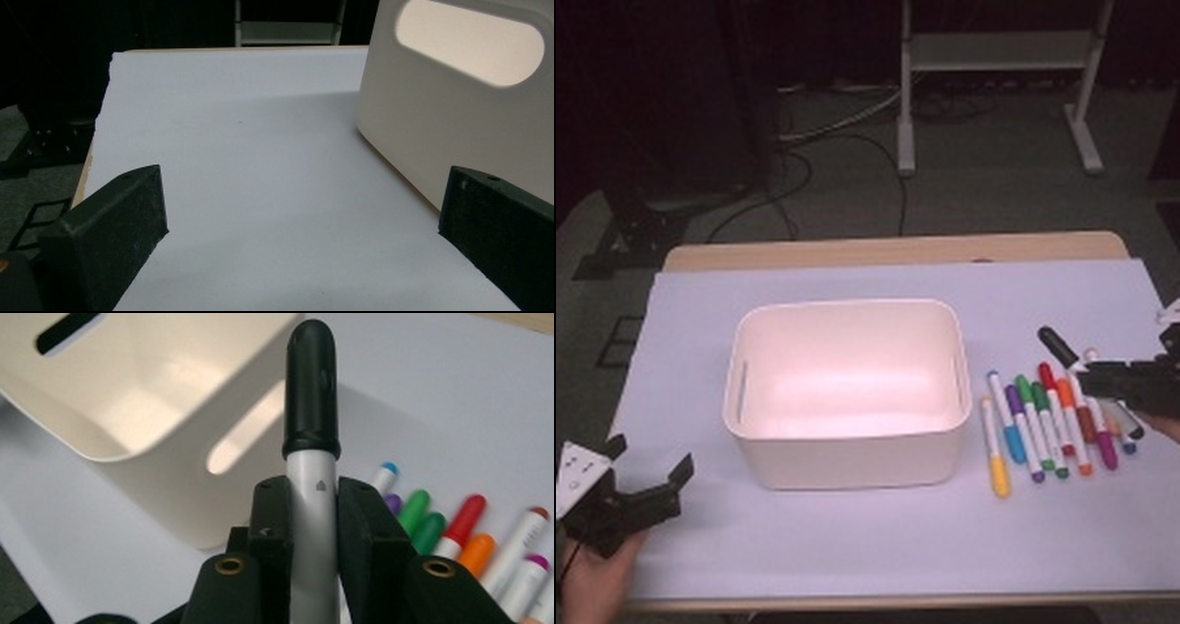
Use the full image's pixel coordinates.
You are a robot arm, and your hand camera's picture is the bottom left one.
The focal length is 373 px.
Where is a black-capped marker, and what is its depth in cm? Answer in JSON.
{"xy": [310, 435], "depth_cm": 9.9}
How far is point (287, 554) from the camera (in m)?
0.074
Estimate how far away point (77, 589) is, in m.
0.319
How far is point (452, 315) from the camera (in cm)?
41.1
